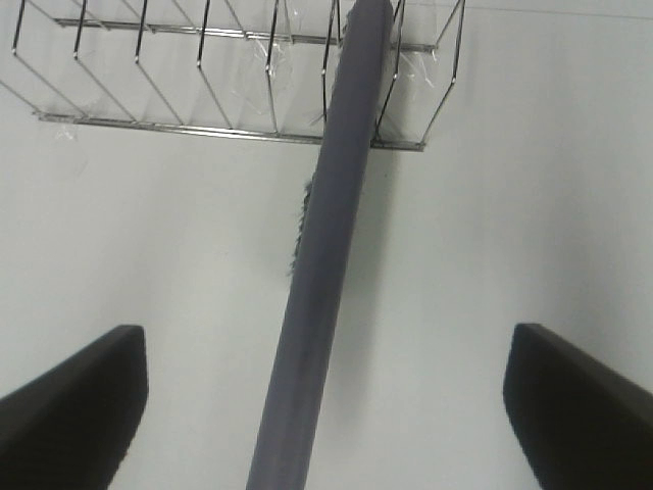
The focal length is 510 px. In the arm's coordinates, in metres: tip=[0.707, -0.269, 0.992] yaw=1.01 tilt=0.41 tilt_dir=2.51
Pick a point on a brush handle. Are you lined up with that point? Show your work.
Brush handle: pixel (327, 224)
Spot straight below the gripper: (312, 298)
Offset right in the image ≈ 0.008 m
Offset up in the image ≈ 0.039 m
Image right, in the arm's axes = (cos(yaw), sin(yaw)) = (cos(1.01), sin(1.01)) = (0.532, 0.847)
Image up, in the arm's axes = (-sin(yaw), cos(yaw)) = (-0.847, 0.532)
Move = offset right × image right + offset up × image up = 0.008 × (0.532, 0.847) + 0.039 × (-0.847, 0.532) = (-0.029, 0.028) m
Target = tip + move = (0.707, -0.269) + (-0.029, 0.028) = (0.678, -0.241) m
Distance to move = √((-0.029)² + 0.028²) = 0.040 m
Lined up (within 0.02 m)? 0.040 ≥ 0.02, so no
